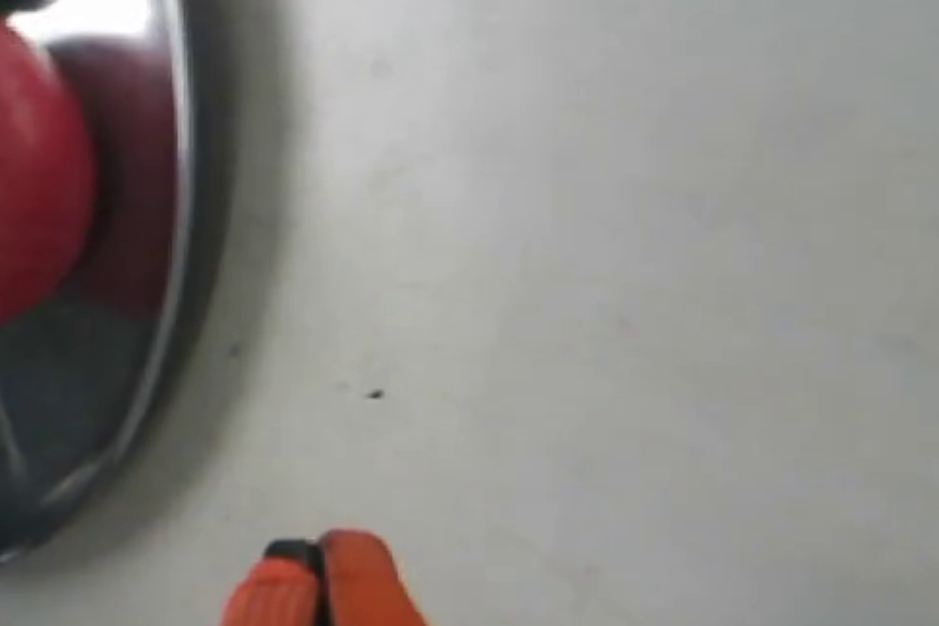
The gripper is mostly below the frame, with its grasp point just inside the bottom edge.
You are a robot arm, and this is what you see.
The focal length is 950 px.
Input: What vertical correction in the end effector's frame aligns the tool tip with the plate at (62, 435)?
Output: 37 millimeters down
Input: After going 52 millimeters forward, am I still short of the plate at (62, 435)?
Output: yes
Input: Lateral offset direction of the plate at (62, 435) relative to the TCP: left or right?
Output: left
